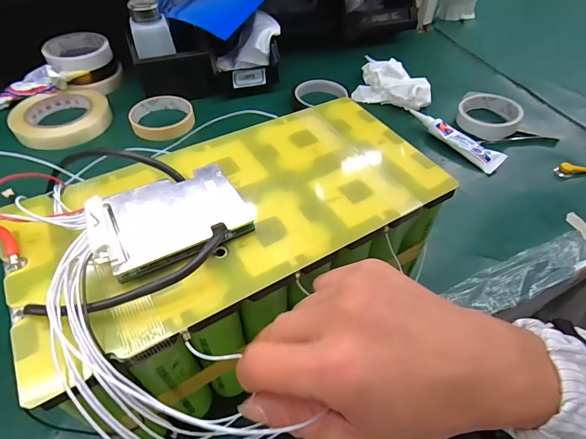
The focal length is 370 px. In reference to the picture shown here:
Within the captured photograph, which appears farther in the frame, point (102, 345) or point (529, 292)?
point (529, 292)

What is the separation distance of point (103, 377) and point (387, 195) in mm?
192

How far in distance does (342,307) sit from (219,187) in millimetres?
120

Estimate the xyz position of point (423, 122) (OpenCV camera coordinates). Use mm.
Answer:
(190, -140, 526)

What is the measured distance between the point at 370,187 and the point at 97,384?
192 millimetres

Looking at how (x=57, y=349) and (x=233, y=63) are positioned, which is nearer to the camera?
(x=57, y=349)

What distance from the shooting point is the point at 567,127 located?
1.800 feet

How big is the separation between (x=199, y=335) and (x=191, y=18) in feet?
1.72

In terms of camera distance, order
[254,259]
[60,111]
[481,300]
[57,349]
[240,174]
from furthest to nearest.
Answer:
[60,111] > [481,300] > [240,174] > [254,259] > [57,349]

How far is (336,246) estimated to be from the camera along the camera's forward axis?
0.744 feet

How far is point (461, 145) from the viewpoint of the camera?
0.49m

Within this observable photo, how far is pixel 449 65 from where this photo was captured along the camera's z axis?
70.2cm

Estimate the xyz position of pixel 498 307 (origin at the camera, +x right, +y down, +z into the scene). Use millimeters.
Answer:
(200, 86, 348)

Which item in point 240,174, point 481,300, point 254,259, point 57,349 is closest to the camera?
point 57,349

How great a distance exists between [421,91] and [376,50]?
27.3 centimetres

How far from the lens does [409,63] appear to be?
0.76 meters

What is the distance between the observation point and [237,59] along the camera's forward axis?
59.8cm

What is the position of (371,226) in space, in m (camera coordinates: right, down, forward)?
(0.051, 0.005, 0.238)

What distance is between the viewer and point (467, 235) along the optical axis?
406 millimetres

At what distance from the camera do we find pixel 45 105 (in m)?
0.56

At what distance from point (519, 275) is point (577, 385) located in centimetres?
20.3

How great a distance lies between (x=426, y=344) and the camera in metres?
0.16

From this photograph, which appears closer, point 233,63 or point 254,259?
point 254,259
